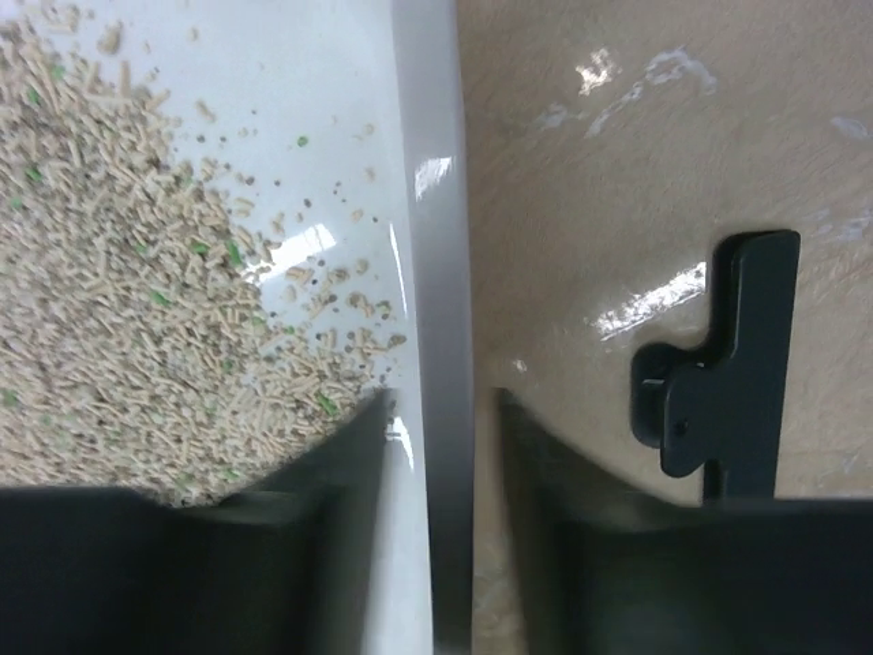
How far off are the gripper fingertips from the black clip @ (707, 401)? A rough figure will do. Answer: 0.08 m
